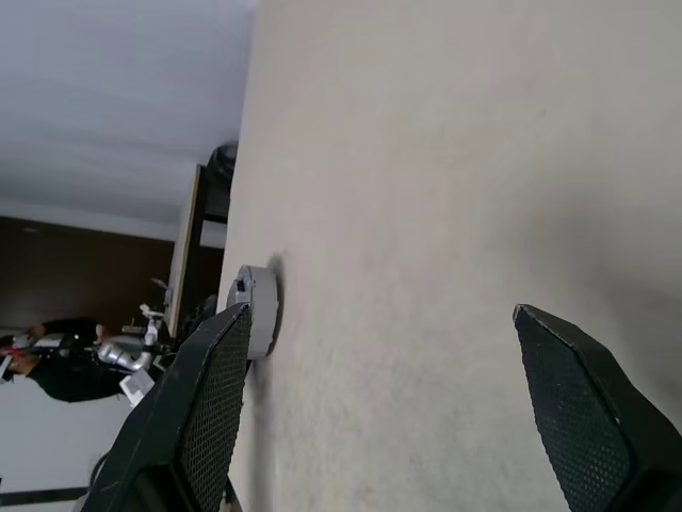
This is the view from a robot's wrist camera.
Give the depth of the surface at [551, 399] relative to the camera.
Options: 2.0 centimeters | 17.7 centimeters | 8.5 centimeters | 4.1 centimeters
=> 8.5 centimeters
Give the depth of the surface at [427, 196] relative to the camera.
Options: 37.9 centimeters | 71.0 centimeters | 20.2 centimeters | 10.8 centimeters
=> 20.2 centimeters
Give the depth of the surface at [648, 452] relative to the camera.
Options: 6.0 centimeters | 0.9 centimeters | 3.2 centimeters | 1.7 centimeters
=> 6.0 centimeters
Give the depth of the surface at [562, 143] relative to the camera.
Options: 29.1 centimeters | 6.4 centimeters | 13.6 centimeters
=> 13.6 centimeters
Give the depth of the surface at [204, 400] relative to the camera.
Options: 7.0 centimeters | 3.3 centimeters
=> 7.0 centimeters
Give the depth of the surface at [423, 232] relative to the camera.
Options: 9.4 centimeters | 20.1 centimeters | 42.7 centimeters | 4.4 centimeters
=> 20.1 centimeters
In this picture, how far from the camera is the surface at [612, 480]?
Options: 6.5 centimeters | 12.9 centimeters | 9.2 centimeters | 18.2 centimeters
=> 6.5 centimeters
